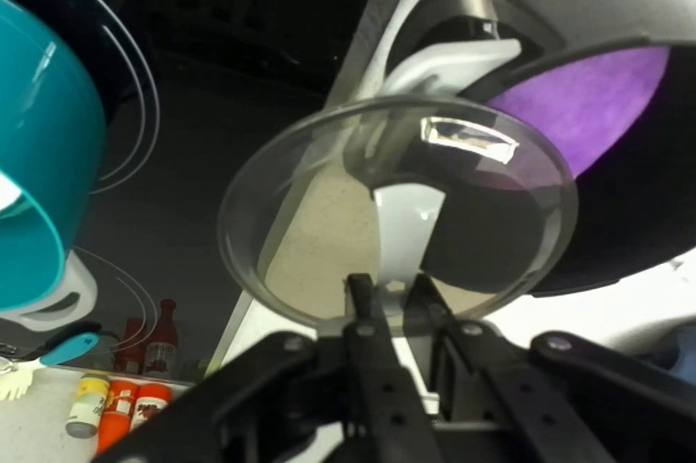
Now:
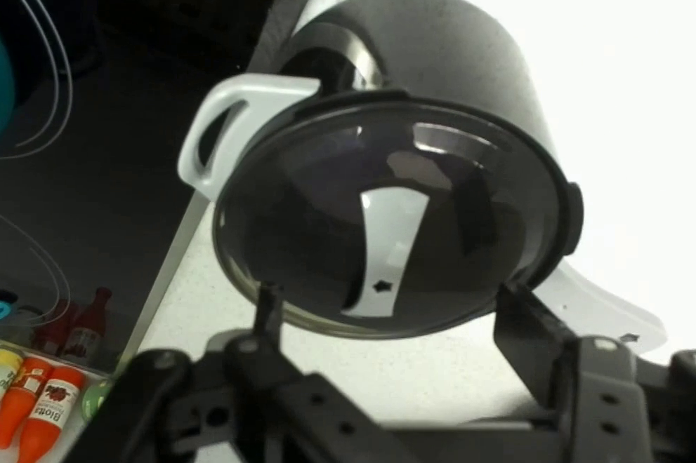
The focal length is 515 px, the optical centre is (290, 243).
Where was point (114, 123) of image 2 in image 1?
[202, 138]
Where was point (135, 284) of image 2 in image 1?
[222, 293]
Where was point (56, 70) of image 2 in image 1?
[141, 95]
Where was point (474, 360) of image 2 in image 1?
[572, 310]
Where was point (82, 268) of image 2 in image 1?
[168, 287]
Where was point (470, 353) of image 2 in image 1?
[568, 304]
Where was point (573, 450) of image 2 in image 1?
on the gripper
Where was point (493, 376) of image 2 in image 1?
[592, 322]
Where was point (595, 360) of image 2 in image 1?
on the gripper
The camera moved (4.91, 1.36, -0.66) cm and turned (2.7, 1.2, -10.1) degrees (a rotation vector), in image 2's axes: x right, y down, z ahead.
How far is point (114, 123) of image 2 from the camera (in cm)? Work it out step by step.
In image 1: (202, 138)
Lens distortion: small
Corrected for the turn = (202, 138) rotated by (-2.7, -1.2, 10.1) degrees = (209, 148)
Shift in x = 209 - 114 = 95 px
Pixels from centre = 209 - 290 = -81 px
Depth = (focal length * move right - pixels from centre * move ahead) / shift = (515 * 4.91 - (-81) * (-0.66)) / 95 = (2528.65 - 53.46) / 95 = 2475.19 / 95 = 26.1 cm
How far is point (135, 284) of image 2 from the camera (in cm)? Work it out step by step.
In image 1: (222, 293)
Lens distortion: small
Corrected for the turn = (222, 293) rotated by (-2.7, -1.2, 10.1) degrees = (201, 304)
Shift in x = 201 - 135 = 66 px
Pixels from centre = 201 - 290 = -89 px
Depth = (focal length * move right - pixels from centre * move ahead) / shift = (515 * 4.91 - (-89) * (-0.66)) / 66 = (2528.65 - 58.74) / 66 = 2469.91 / 66 = 37.4 cm
